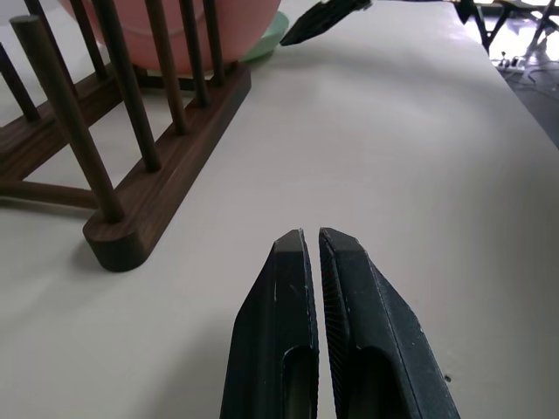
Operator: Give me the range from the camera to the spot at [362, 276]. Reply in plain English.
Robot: I'd estimate 73 mm.
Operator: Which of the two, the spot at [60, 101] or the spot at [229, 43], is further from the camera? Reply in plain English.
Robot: The spot at [229, 43], by depth.
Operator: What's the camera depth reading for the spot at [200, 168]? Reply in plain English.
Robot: Maybe 205 mm.
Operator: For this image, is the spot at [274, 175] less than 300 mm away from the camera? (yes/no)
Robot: Yes
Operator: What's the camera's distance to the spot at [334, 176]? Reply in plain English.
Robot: The spot at [334, 176] sits about 204 mm away.
